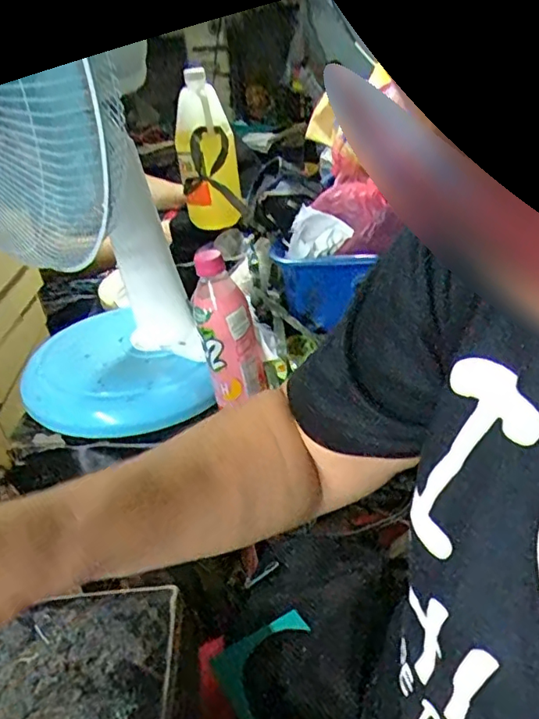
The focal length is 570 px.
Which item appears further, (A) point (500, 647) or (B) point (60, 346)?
(B) point (60, 346)

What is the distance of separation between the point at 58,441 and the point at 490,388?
1.883 feet

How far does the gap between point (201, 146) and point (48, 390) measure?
1.341 ft

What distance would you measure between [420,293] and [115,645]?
0.906 feet

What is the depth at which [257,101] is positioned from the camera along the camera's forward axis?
1.813 m

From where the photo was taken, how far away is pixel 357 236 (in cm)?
69.4

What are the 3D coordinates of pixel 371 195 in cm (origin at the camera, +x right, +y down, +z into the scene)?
(11.9, -19.0, 66.8)

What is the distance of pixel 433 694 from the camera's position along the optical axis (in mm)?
277

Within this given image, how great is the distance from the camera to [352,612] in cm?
44.1

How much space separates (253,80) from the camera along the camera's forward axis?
1.799 m

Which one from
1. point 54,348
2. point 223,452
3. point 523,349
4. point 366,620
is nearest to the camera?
point 523,349

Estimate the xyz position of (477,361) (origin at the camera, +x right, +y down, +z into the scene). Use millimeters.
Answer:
(86, 1, 237)

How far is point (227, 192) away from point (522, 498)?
73.3 cm

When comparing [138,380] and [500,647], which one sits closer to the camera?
[500,647]

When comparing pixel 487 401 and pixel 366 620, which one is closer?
pixel 487 401

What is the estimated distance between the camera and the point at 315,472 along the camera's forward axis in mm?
368

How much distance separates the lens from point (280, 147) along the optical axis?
159.2 cm

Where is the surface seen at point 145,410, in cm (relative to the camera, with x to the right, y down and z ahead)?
(-14.7, 6.1, 68.1)

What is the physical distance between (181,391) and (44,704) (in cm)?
40.0

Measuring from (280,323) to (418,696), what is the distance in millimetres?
446

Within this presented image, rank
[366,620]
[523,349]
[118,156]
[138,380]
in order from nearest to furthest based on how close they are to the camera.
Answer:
[523,349]
[366,620]
[118,156]
[138,380]

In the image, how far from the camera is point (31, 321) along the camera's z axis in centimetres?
94.2

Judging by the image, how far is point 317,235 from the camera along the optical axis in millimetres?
705
